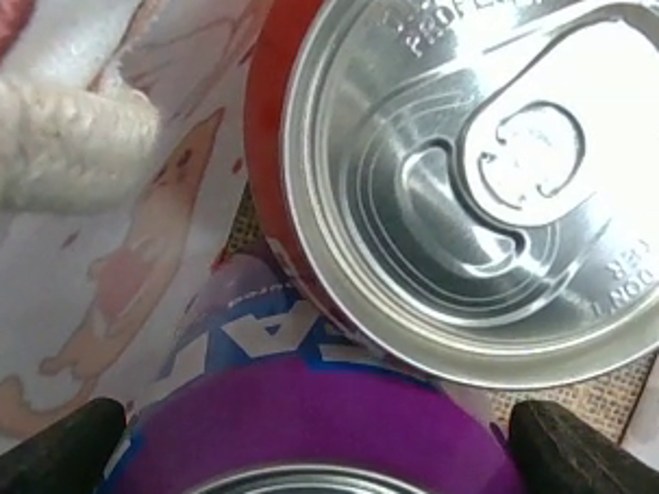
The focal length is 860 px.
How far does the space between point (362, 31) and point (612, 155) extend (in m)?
0.030

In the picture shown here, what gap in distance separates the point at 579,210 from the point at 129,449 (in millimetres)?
64

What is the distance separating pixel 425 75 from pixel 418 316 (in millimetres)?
26

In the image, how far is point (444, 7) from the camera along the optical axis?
89mm

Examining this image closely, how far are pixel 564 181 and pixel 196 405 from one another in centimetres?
5.3

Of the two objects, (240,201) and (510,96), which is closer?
(510,96)

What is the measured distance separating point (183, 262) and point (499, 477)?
0.117 metres

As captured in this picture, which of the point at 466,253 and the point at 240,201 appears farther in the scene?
the point at 240,201

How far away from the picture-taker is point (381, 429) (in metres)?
0.103

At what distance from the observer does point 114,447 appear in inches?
5.01

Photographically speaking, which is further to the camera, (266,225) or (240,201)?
(240,201)

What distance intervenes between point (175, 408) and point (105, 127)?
52mm

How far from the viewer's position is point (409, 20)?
0.089m

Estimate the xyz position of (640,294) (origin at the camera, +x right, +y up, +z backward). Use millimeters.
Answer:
(36, -5, -96)

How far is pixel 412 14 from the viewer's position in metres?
0.089

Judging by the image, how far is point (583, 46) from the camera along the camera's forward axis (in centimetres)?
8.8

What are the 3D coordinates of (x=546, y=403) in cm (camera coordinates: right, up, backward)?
(3.5, -2.5, -13.6)

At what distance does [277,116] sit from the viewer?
0.094m

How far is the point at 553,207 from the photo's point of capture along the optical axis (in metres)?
0.092

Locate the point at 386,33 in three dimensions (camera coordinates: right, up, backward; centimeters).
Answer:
(0.6, 2.2, -9.0)

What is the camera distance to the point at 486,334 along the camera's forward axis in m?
0.097
